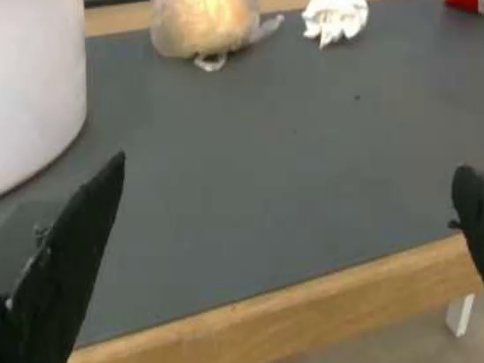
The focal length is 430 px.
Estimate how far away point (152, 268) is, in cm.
18.3
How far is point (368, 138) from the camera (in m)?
0.26
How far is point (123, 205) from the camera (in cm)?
22.0
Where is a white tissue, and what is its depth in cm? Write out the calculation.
Location: (335, 16)
Opposite edges: (305, 25), (368, 6)
Span in the image = sqrt((368 - 305)**2 + (25 - 6)**2) = 66 px
Real span ~ 6.1 cm
Distance from the camera = focal length * real span / span in the image = 430 * 6.1 / 66 = 39.7 cm
